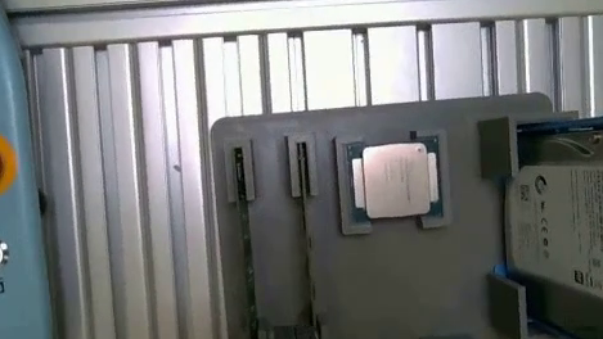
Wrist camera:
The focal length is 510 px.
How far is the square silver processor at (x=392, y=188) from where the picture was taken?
The depth is 295mm.

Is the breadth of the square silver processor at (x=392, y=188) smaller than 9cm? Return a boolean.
True

